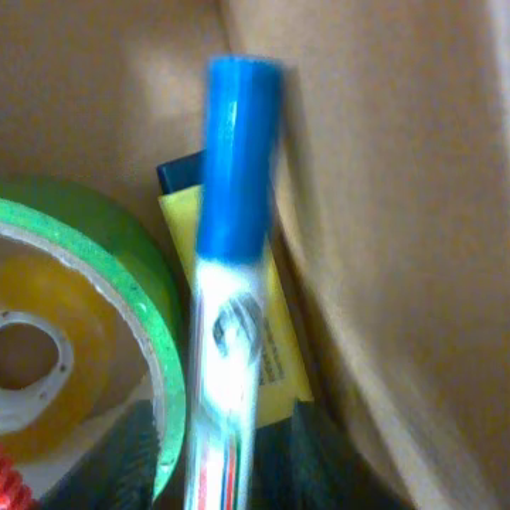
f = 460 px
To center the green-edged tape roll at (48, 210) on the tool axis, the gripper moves 35mm to the left and 41mm up.
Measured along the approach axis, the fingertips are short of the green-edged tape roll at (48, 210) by 15mm.
